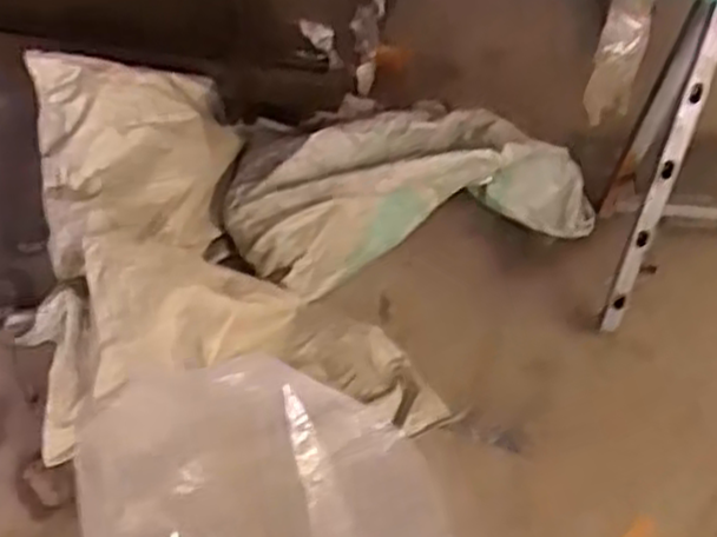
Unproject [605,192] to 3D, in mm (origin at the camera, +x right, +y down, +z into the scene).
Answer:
(546, -168, 2030)

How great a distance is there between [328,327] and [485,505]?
1.697ft

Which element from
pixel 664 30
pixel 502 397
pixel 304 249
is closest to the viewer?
pixel 664 30

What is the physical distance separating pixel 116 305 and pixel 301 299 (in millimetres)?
406

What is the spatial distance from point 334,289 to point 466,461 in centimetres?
49.2

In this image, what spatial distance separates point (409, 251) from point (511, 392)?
1.307 ft

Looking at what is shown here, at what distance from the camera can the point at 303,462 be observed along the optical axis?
1032 mm

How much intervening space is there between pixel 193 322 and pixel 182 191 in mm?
387

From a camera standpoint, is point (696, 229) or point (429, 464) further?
point (696, 229)

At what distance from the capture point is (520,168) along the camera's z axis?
2031mm

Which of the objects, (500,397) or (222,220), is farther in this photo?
(222,220)

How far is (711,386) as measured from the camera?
1809 millimetres

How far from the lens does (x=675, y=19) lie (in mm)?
1562

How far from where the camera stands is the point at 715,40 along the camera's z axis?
1522 millimetres

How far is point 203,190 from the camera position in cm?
198.6

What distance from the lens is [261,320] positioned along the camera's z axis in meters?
1.785

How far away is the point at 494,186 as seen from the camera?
2053 millimetres

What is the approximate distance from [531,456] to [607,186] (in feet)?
2.258

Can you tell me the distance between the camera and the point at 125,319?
1724mm

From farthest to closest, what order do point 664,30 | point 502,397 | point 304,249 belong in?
point 304,249 > point 502,397 > point 664,30

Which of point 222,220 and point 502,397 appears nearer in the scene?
point 502,397

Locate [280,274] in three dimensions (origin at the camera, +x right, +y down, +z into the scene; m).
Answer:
(-0.168, 0.014, 1.978)

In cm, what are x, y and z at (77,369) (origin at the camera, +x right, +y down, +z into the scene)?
(-51.1, 18.3, 168.0)
